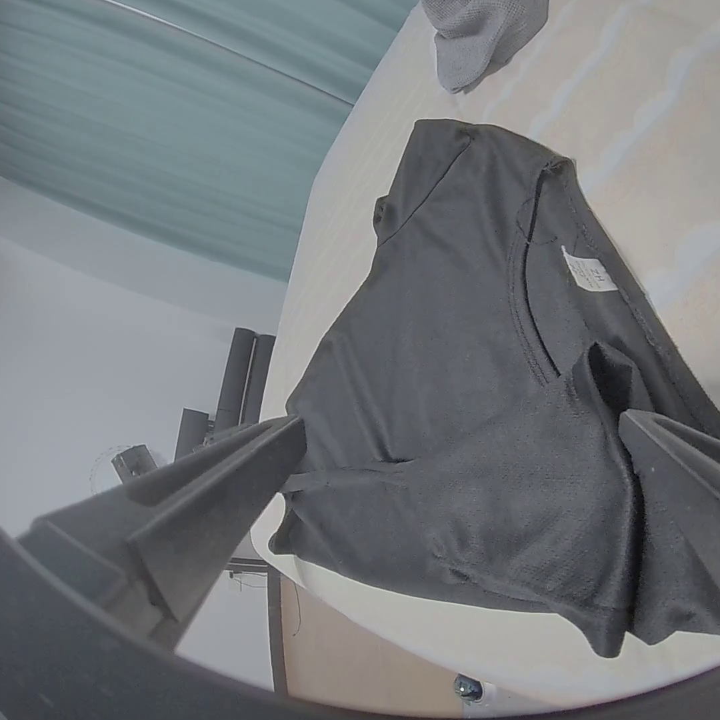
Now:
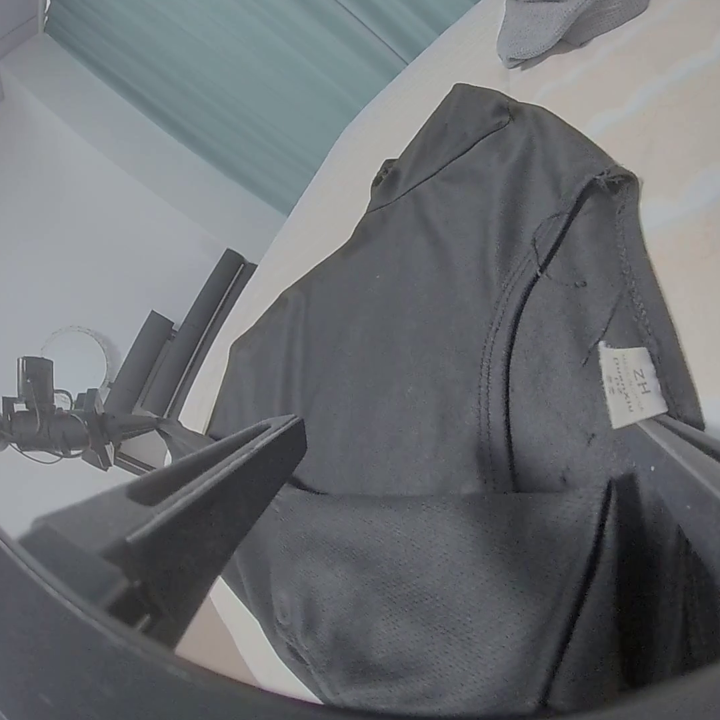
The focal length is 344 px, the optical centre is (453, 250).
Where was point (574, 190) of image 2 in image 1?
[532, 180]
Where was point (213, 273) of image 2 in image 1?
[230, 355]
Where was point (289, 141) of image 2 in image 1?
[262, 209]
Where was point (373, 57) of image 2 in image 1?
[318, 108]
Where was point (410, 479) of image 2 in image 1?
[490, 409]
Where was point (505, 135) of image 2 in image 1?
[471, 152]
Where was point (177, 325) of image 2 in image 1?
[212, 414]
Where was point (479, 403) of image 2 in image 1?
[517, 337]
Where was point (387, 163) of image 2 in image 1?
[379, 201]
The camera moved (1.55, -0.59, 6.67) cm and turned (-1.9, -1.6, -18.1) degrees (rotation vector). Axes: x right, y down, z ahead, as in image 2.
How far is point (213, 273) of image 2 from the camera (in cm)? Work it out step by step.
Same point in image 1: (230, 355)
Lens distortion: too large to triangulate
Depth ≈ 201.1 cm
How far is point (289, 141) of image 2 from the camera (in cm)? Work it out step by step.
Same point in image 1: (262, 209)
Lens distortion: too large to triangulate
Depth ≈ 200.1 cm
